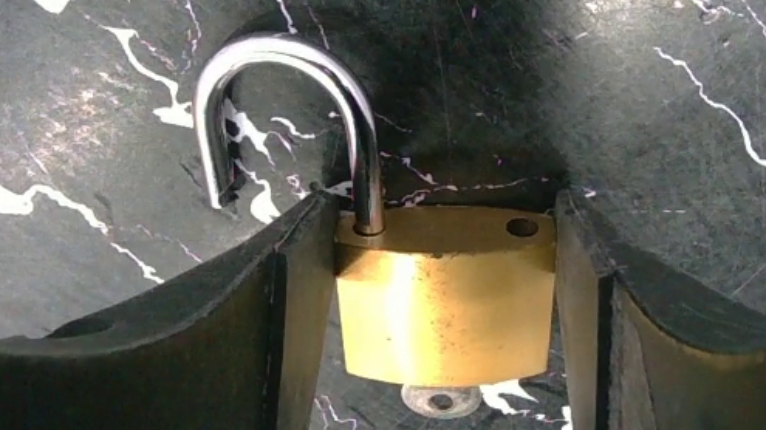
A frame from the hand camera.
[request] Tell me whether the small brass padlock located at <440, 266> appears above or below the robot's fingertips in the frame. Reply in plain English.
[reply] The small brass padlock located at <440, 266> appears below the robot's fingertips in the frame.
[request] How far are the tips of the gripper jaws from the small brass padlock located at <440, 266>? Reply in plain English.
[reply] The small brass padlock located at <440, 266> sits 1.6 cm from the gripper's fingertips.
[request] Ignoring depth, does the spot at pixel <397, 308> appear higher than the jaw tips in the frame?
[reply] No.
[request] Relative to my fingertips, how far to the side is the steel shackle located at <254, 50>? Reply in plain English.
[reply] Centering the tool tip on the steel shackle located at <254, 50> calls for a sideways translation of 3.6 cm left.
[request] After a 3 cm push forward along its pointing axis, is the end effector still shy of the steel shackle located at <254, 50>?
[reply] no
